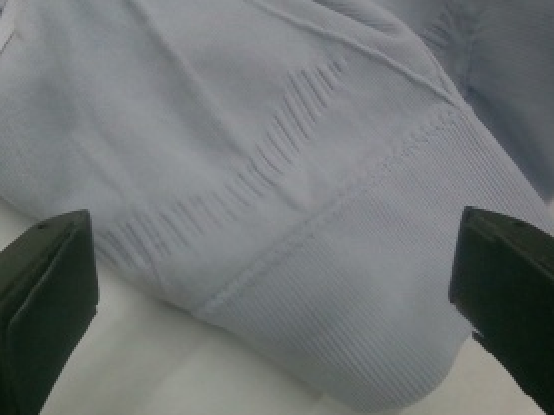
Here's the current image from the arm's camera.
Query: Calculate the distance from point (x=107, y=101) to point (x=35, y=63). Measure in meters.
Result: 0.025 metres
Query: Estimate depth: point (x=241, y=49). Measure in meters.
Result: 0.152 metres
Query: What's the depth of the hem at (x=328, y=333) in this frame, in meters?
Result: 0.130 metres
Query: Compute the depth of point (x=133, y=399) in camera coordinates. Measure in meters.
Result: 0.124 metres
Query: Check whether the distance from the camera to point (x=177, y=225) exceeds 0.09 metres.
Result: Yep
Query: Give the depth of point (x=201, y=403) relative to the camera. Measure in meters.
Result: 0.130 metres
